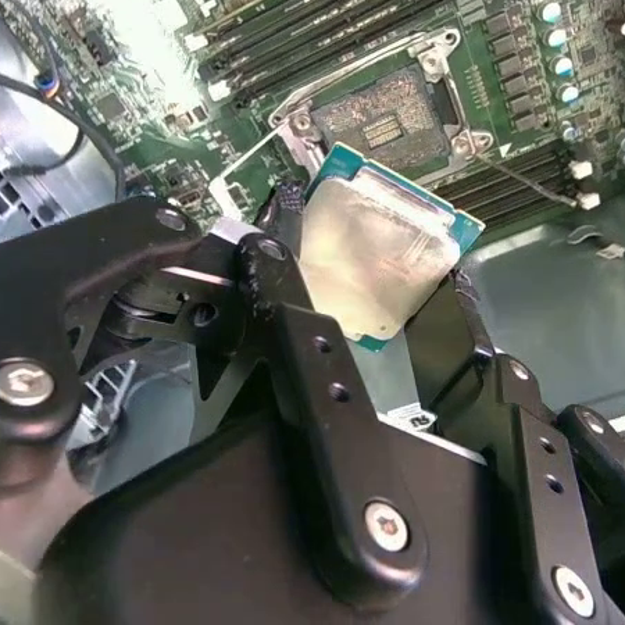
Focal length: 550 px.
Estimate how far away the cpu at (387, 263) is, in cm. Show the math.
True size: about 4.1 cm
Edges: (303, 215), (433, 290)
Size in the image = sqrt((433 - 303)^2 + (290 - 215)^2) = 150 px
Depth = focal length * true size / size in the image = 550 * 4.1 / 150 = 15.0 cm
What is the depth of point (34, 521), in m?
0.057
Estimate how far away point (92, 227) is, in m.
0.091
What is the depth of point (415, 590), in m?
0.064
